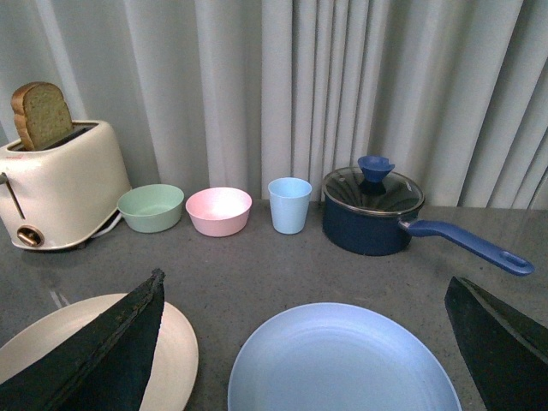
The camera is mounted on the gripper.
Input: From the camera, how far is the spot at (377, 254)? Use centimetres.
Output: 55 centimetres.
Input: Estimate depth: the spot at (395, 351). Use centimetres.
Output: 39 centimetres.
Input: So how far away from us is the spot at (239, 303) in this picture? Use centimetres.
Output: 46 centimetres.
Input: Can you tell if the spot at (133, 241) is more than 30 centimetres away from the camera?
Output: Yes.
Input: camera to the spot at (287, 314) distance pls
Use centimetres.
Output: 41 centimetres.
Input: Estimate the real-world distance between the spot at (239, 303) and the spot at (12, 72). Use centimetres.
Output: 57 centimetres.
